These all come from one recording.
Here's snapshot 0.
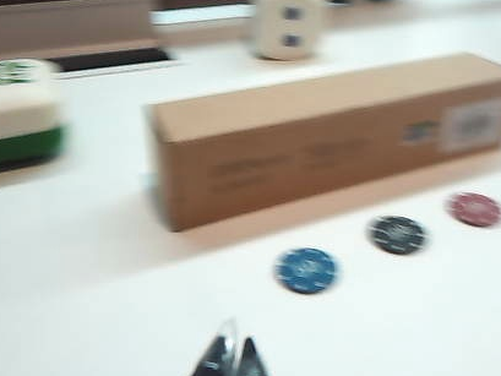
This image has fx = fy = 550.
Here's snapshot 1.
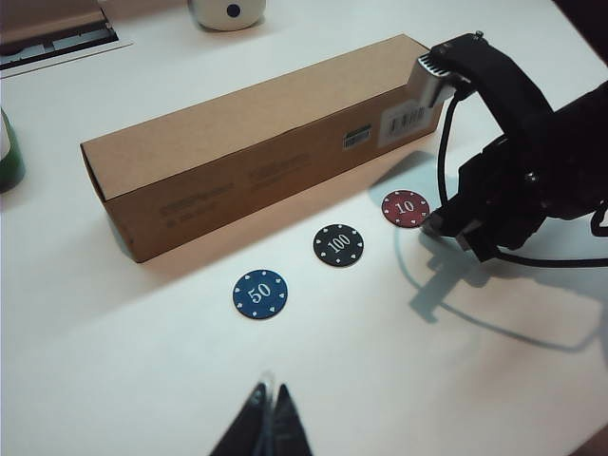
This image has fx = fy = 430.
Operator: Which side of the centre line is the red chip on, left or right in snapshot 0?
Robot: Right.
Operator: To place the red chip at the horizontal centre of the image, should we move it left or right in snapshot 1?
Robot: Left.
